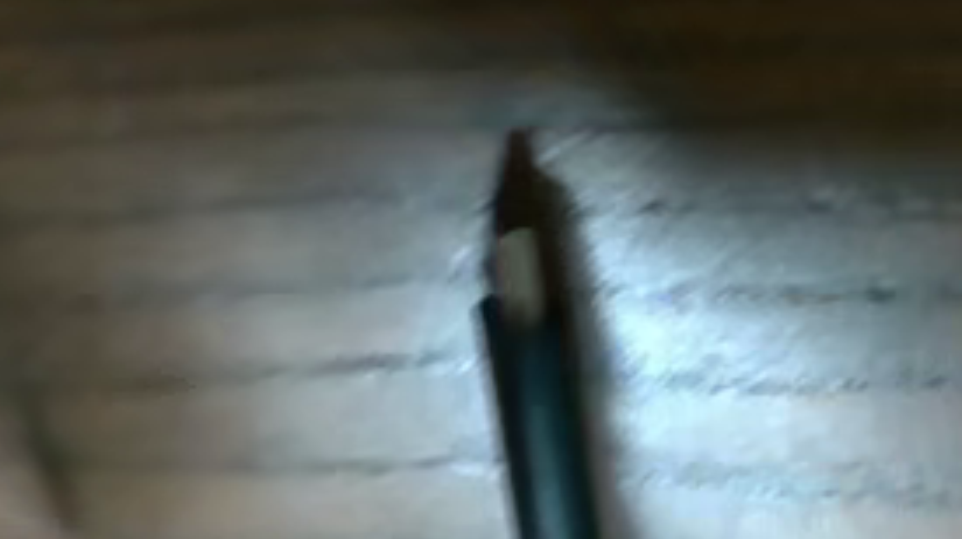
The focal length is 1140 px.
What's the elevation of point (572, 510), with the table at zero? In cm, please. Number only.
0.0

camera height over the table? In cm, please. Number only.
7.8

